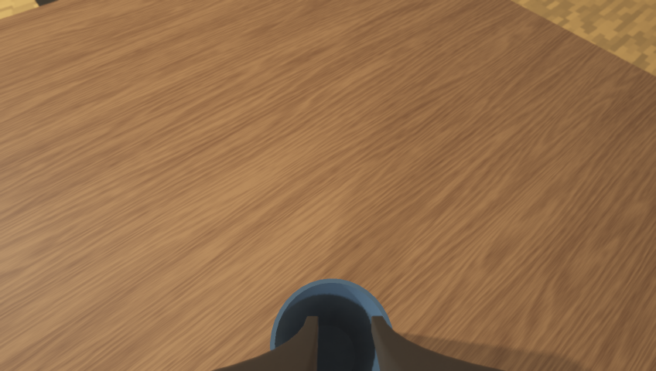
From the lens, the cup is about 30.3 centimetres away.
With respect to the gripper tips, the lateral displacement of the point at [381, 222] is 5.5 centimetres right.
I can touch the point at [397, 206] with my fingertips by moving 7.5 centimetres right, 0.1 centimetres up and 25.9 centimetres forward.
Relative to the gripper, the point at [202, 151] is on the left.
The point at [381, 222] lies at roughly 37.4 centimetres from the camera.
The TCP, moving up or down in the tool frame to center on the point at [202, 151], needs to go 6.5 centimetres up.
